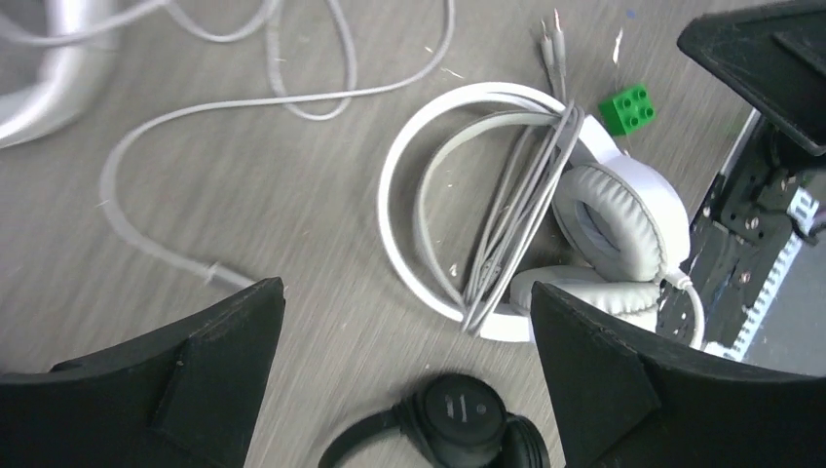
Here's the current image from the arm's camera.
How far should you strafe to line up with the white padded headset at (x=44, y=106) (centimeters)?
19.3 centimeters to the left
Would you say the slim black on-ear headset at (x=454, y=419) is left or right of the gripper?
right
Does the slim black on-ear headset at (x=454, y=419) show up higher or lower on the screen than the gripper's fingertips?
lower
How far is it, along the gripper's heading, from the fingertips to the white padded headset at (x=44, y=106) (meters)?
0.112 meters
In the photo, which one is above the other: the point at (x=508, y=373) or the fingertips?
the fingertips
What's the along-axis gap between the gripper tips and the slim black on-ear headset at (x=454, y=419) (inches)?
0.5 inches
